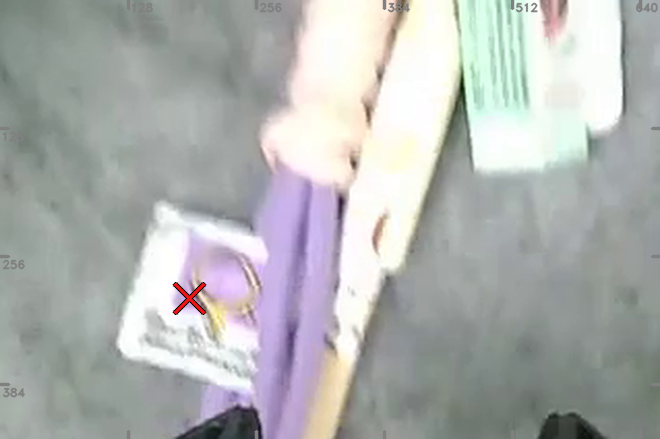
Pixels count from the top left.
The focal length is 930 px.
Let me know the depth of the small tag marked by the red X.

The small tag marked by the red X sits about 18 centimetres away.

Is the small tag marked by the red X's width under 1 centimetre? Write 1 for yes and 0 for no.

0

